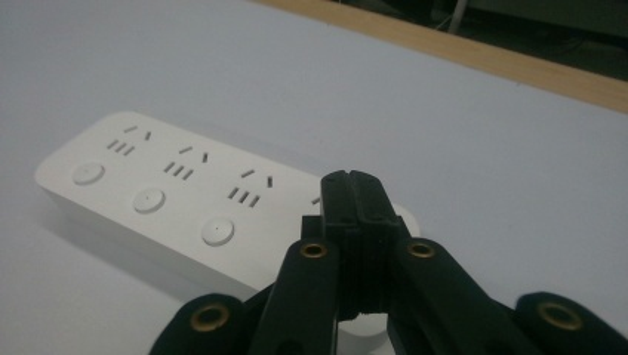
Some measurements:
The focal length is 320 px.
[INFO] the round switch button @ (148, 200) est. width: 15mm
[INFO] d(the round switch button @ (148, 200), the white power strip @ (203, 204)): 28mm
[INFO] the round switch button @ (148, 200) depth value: 162mm
